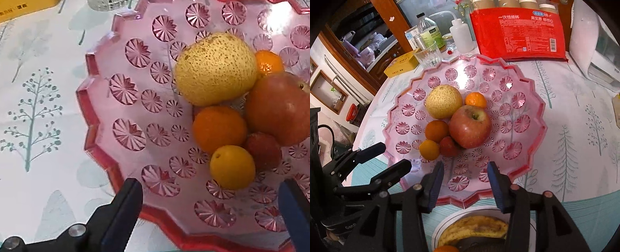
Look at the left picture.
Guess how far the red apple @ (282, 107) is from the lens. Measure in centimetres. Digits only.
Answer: 17.2
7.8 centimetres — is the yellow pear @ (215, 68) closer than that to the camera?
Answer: nope
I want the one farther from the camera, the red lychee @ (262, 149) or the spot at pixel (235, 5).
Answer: spot at pixel (235, 5)
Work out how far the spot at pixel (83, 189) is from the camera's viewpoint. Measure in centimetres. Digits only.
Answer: 21.0
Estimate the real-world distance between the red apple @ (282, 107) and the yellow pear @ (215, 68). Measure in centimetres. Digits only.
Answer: 6.2
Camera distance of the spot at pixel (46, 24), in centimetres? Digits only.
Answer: 32.9
